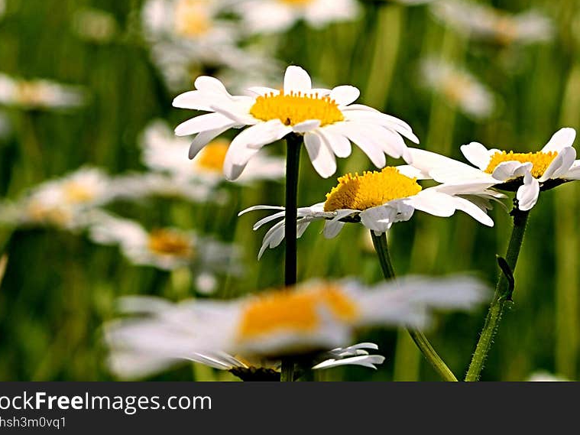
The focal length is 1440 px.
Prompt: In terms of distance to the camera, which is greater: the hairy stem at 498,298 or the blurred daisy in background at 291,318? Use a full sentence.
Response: For the hairy stem at 498,298 versus the blurred daisy in background at 291,318, the deeper object is the hairy stem.

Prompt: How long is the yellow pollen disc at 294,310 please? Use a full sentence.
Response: The maximum extent of the yellow pollen disc at 294,310 is roughly 0.6 in.

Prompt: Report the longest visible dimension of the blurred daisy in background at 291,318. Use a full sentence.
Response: From one end to the other, the blurred daisy in background at 291,318 is roughly 2.1 in.

